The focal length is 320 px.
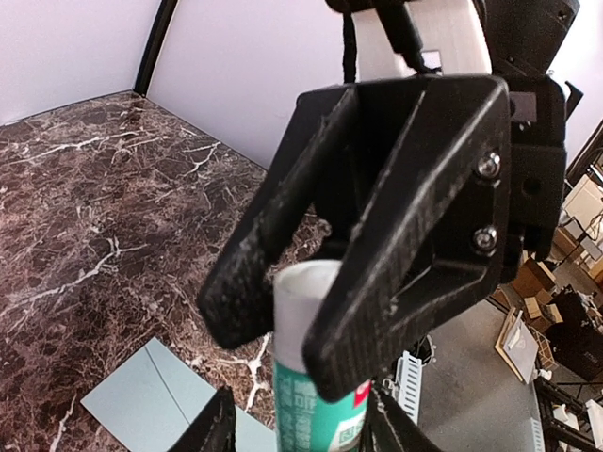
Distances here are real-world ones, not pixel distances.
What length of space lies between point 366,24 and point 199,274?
367 mm

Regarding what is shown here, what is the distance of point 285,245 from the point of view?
7.6cm

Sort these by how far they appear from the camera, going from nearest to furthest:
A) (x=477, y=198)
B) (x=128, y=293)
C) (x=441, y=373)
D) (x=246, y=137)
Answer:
1. (x=477, y=198)
2. (x=128, y=293)
3. (x=441, y=373)
4. (x=246, y=137)

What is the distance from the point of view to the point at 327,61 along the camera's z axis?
61.4 cm

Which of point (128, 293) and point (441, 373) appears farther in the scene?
point (441, 373)

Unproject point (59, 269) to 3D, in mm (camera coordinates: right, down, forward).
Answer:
(-270, 49, 304)

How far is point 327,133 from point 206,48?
0.75m

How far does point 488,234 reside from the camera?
0.255ft

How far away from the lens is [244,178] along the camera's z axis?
24.74 inches

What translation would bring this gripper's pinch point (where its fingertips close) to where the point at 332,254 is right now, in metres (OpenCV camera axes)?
(0.011, -0.045, 0.018)

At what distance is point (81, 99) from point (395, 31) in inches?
30.12

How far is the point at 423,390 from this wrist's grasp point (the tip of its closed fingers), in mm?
421

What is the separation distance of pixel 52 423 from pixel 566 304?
3.87m

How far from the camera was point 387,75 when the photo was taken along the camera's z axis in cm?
9.9

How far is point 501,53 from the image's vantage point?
0.12m

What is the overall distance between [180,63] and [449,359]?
34.98 inches

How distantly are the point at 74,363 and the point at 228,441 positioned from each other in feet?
0.86

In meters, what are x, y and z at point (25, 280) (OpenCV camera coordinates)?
(-0.298, 0.058, 0.271)

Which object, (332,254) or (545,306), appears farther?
(545,306)

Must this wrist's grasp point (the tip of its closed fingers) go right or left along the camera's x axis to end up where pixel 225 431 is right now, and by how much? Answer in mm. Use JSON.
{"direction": "left", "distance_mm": 21}

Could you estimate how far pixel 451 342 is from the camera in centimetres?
53.4

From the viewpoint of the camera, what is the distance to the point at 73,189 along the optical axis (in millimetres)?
397

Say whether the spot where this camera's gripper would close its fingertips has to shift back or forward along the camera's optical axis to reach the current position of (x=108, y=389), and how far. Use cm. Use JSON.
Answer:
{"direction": "forward", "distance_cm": 15.1}

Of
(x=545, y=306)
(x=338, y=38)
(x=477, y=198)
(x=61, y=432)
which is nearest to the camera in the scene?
(x=477, y=198)

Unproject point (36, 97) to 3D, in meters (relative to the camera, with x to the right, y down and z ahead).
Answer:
(-0.516, -0.261, 0.469)

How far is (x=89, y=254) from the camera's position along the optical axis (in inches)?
13.41

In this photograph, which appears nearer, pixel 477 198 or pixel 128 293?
pixel 477 198
